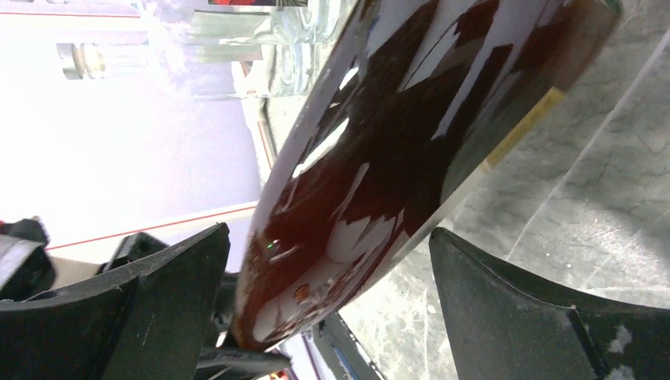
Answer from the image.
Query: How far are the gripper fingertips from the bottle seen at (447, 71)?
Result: 89 millimeters.
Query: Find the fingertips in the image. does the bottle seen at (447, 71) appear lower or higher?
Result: Higher.
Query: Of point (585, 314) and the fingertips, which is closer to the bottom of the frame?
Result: Point (585, 314).
